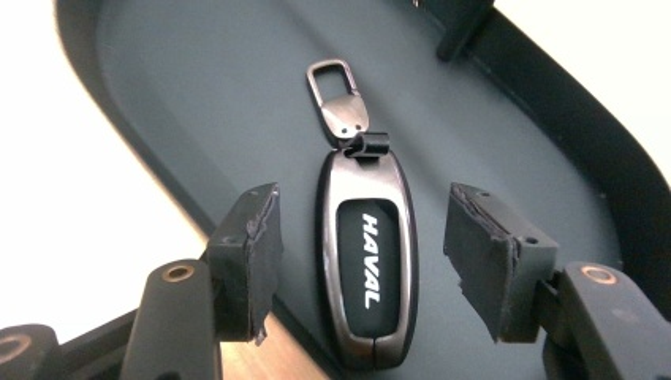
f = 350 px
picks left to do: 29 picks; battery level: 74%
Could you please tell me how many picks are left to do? 29 picks
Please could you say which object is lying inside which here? The car key fob is lying in the dark tray.
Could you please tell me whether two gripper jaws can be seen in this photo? Yes, they can.
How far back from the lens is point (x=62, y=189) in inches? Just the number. 5.9
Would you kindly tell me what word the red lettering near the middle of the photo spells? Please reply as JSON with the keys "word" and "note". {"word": "HAVAL", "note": "The lettering is white, not red."}
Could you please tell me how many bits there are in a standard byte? Eight bits
